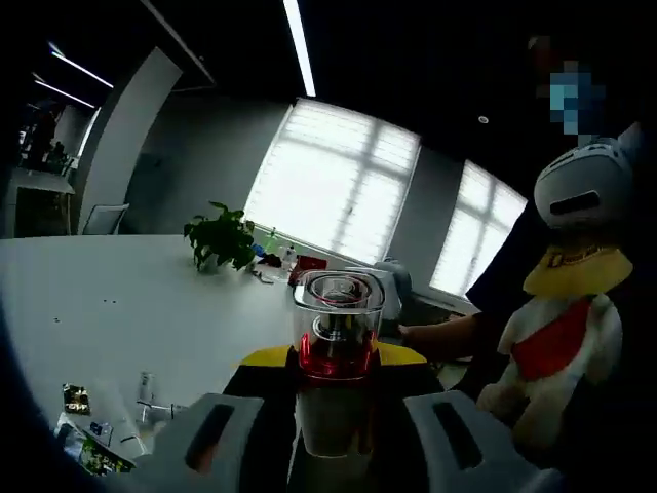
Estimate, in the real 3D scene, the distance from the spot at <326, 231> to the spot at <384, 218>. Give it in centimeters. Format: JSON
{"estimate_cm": 70.5}
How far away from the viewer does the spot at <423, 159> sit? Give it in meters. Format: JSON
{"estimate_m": 2.443}
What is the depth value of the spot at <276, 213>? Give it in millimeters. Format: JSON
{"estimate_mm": 2524}
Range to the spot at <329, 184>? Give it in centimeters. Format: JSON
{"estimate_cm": 251.8}
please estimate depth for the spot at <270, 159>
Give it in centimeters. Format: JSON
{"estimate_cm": 249.1}
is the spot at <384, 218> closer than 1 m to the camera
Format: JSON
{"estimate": false}
